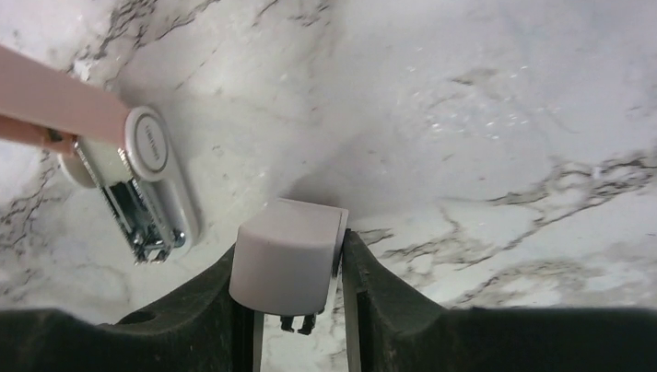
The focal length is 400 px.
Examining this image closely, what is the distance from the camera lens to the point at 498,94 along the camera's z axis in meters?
0.14

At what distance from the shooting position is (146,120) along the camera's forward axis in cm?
13.6

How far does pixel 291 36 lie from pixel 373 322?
0.10 m

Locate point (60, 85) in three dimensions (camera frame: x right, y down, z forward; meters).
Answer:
(-0.069, -0.026, 0.101)

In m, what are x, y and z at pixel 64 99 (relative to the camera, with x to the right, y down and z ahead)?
(-0.069, -0.022, 0.102)

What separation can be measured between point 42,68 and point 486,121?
13.4 centimetres

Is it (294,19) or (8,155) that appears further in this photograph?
(8,155)

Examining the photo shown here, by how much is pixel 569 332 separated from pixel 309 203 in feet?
0.43

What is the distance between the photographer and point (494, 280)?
0.568 ft

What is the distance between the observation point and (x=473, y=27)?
5.07 inches

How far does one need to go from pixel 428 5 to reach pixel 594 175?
89 mm

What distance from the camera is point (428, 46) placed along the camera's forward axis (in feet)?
0.43

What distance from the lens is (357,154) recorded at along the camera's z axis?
0.15 metres

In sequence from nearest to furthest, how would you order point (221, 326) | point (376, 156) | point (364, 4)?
point (221, 326) < point (364, 4) < point (376, 156)

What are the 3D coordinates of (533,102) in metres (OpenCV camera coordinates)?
(0.070, -0.029, 0.139)

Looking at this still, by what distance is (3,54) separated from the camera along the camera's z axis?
85mm

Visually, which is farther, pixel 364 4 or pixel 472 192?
pixel 472 192

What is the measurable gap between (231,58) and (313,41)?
0.03 m

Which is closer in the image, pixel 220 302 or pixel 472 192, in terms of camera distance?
pixel 220 302

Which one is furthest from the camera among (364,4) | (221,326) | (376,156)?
(376,156)

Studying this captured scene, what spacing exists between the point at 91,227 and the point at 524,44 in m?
0.18

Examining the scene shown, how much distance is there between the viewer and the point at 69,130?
4.08 inches

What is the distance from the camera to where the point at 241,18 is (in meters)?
0.13
